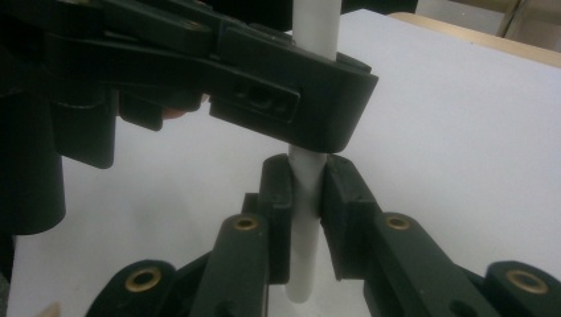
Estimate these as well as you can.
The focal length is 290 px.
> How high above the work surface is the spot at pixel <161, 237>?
0.000 m.
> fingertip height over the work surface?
0.076 m.
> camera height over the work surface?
0.158 m.
